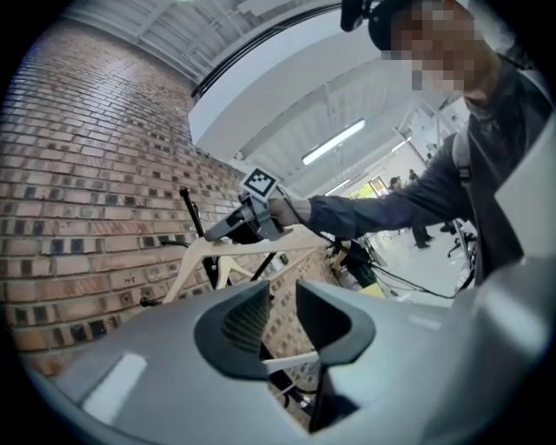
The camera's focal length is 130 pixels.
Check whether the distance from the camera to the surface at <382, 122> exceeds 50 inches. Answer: yes
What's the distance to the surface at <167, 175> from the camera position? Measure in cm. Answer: about 53.3 centimetres
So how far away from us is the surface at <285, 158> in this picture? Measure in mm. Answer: about 2178 millimetres
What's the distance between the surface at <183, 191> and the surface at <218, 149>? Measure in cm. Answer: about 98.0 centimetres
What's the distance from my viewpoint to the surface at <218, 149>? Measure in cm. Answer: about 98.5 centimetres
